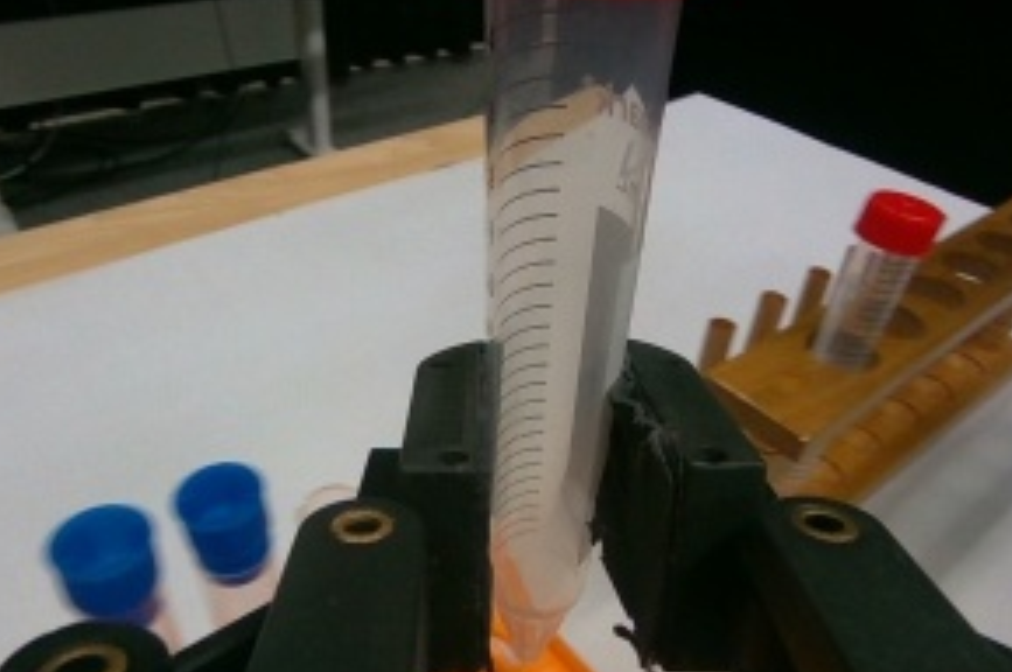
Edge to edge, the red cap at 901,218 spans 2.0 centimetres.
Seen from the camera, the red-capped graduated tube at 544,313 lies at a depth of 7.2 centimetres.
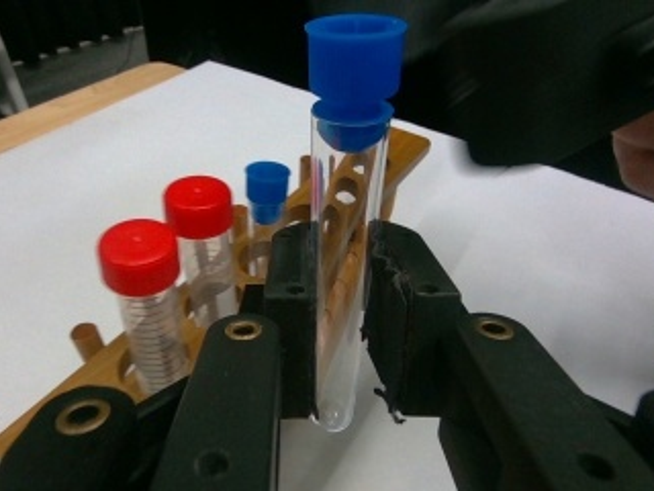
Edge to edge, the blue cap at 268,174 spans 1.4 centimetres.
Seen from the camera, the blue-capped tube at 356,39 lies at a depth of 5.6 centimetres.
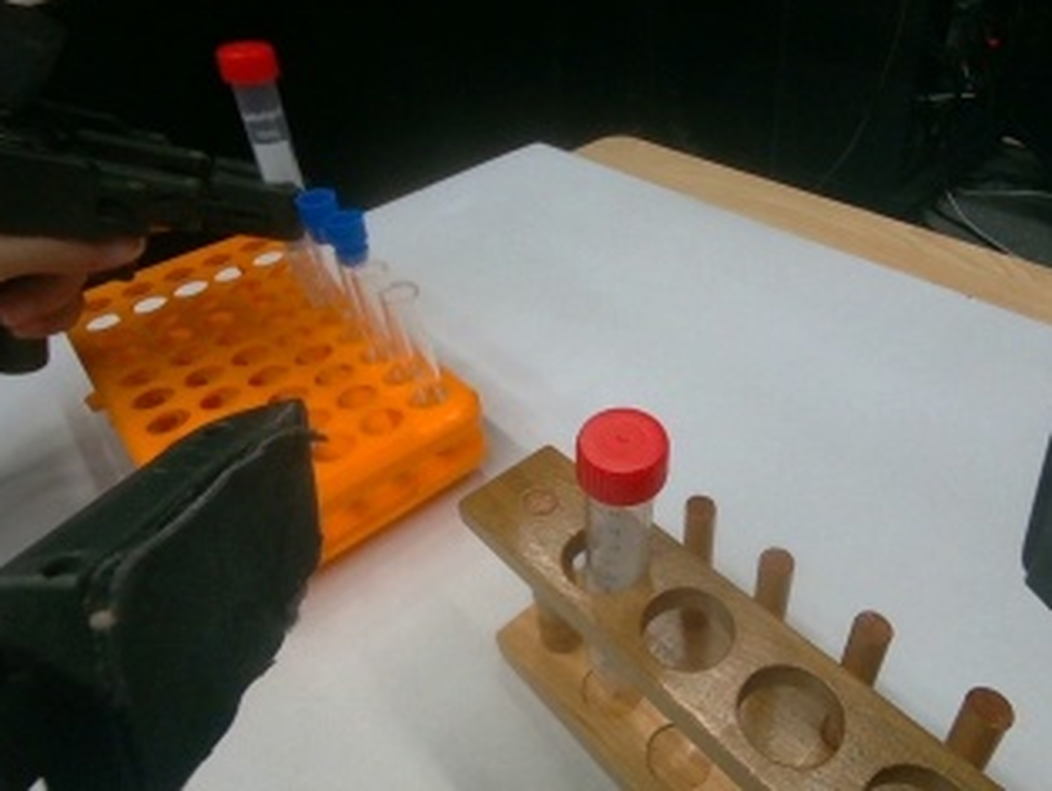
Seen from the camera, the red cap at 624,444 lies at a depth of 16.0 centimetres.
